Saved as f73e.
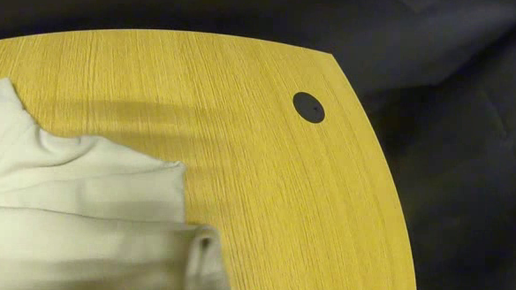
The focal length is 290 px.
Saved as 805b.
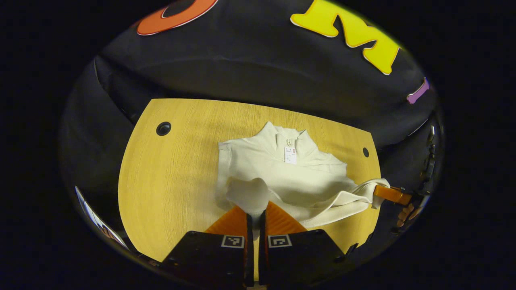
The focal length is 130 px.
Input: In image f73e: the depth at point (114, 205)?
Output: Its depth is about 21.3 cm.
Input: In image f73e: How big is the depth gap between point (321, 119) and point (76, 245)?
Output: 20.4 cm farther.
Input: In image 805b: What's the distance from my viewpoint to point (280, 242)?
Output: Point (280, 242) sits about 5.4 cm away.
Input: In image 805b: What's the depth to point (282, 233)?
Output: Approximately 6.9 cm.
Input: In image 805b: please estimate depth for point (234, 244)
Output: About 5.4 cm.
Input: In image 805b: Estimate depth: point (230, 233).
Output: I'd say 6.8 cm.
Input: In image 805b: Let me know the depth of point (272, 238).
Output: It's roughly 5.8 cm from the lens.
